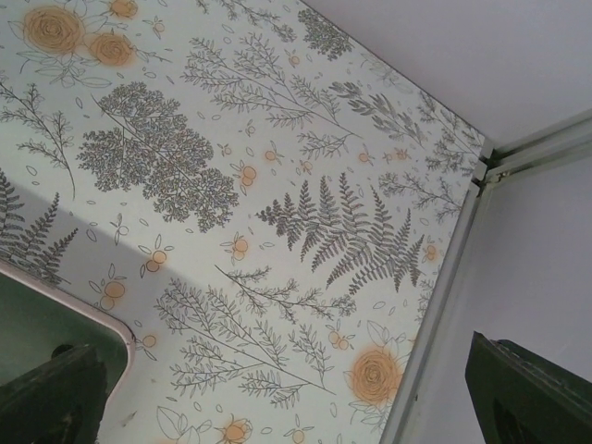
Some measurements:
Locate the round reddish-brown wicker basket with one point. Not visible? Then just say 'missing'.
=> missing
